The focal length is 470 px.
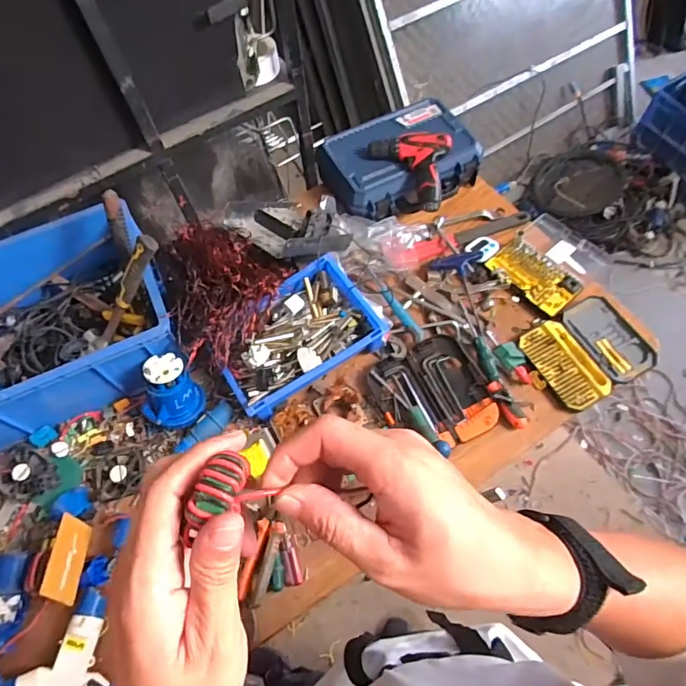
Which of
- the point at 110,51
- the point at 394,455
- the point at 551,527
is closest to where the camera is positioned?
the point at 394,455

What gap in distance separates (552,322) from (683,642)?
0.803m

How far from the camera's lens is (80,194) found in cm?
99.1

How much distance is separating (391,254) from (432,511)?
3.009 feet

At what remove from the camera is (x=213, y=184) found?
144.0cm

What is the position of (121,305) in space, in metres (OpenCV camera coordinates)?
(-0.426, -0.072, 0.902)

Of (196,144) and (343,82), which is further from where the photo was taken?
(343,82)

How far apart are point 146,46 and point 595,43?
6.710 ft

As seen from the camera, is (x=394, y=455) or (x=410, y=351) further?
(x=410, y=351)

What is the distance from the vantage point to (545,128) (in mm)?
2171

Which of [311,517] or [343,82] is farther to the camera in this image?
[343,82]

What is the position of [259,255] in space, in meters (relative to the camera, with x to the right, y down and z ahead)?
(-0.170, -0.179, 0.959)

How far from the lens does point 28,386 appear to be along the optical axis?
79.5 cm

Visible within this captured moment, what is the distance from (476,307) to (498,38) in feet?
5.089

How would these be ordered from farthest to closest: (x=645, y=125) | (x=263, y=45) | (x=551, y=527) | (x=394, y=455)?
(x=645, y=125) → (x=263, y=45) → (x=551, y=527) → (x=394, y=455)

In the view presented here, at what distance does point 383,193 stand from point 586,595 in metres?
0.970

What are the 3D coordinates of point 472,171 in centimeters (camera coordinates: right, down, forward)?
(31.8, -42.0, 115.2)

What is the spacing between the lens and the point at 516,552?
8.79 inches

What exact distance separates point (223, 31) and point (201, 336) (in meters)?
0.641

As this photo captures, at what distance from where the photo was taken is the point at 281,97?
1.141 m

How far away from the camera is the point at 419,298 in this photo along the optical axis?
40.77 inches

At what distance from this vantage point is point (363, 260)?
105.4 centimetres

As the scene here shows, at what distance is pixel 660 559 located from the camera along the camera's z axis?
28.7 cm
